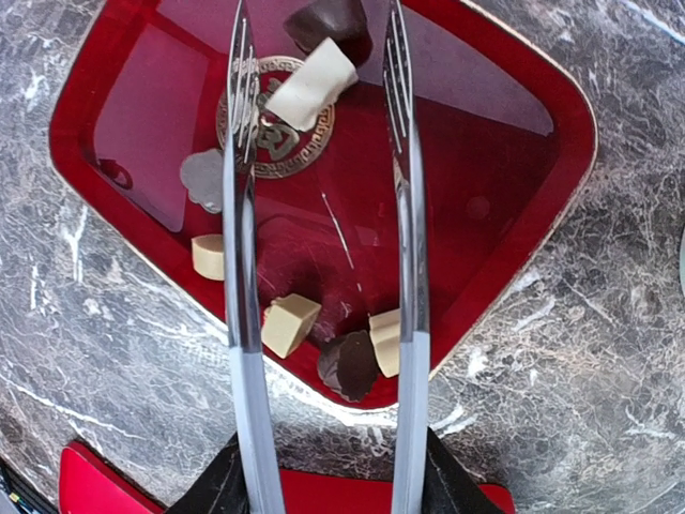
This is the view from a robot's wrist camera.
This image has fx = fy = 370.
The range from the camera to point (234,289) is 7.1 centimetres.
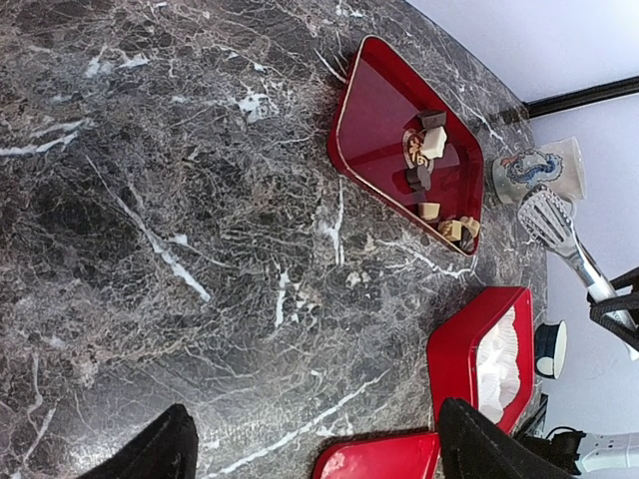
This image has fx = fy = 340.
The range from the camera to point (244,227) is 22.7 centimetres.
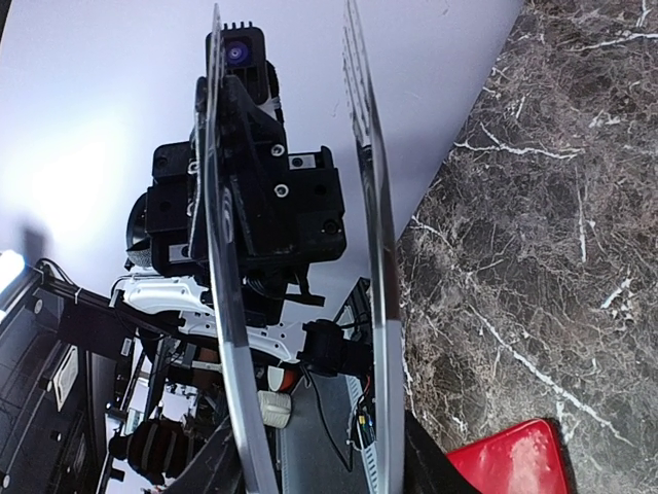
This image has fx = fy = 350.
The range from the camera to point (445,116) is 61.3 centimetres.
